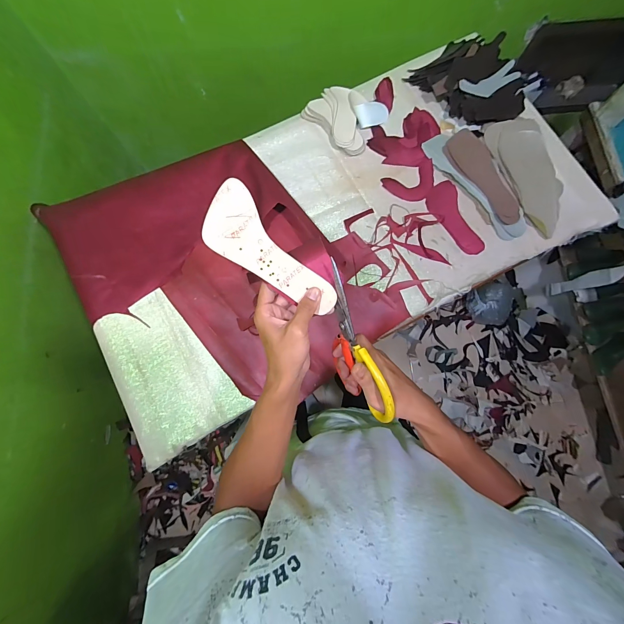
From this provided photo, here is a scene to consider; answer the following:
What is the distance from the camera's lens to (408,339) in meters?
1.441

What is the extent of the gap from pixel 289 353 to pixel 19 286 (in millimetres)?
910

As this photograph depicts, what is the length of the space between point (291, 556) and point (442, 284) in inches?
24.28

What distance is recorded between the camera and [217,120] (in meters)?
1.213

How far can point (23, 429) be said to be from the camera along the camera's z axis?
2.544 ft

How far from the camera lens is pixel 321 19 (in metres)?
0.987

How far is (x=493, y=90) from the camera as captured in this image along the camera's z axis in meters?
0.721

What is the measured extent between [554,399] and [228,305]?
4.950ft

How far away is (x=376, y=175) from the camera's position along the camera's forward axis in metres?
0.751

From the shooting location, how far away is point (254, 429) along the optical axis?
1.198 feet

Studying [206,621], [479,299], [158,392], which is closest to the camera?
[206,621]

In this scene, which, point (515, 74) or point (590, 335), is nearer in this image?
point (515, 74)

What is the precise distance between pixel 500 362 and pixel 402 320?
40.59 inches

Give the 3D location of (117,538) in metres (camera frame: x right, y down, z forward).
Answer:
(-0.693, 0.806, 1.074)

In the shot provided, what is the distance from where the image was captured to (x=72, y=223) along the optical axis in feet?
2.399

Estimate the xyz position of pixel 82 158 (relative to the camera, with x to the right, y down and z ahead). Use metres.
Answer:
(-0.834, -0.559, 1.084)

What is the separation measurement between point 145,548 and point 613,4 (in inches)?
104.86

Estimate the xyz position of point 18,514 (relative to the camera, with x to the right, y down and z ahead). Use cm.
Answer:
(-71.6, 49.2, 73.4)

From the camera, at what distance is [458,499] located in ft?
0.950

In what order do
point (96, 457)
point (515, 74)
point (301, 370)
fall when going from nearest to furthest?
1. point (301, 370)
2. point (515, 74)
3. point (96, 457)

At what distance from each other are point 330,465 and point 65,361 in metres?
0.980

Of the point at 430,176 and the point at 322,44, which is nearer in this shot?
the point at 430,176

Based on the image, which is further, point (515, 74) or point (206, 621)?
point (515, 74)
